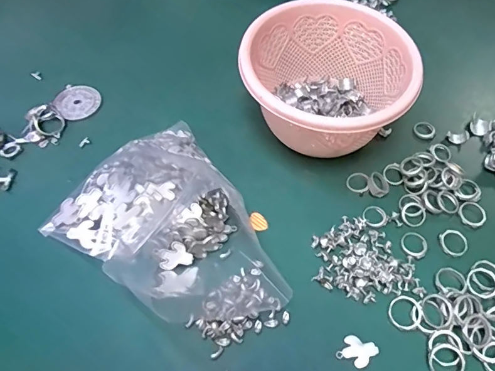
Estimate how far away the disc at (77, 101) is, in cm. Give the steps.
Edges: (51, 102), (101, 102)
Physical size ~ 5.0 cm
Size in pixels = 101 - 51 = 50 px
Focal length ~ 400 px
Distance from the camera = focal length * physical size / size in pixels = 400 * 5.0 / 50 = 40.0 cm
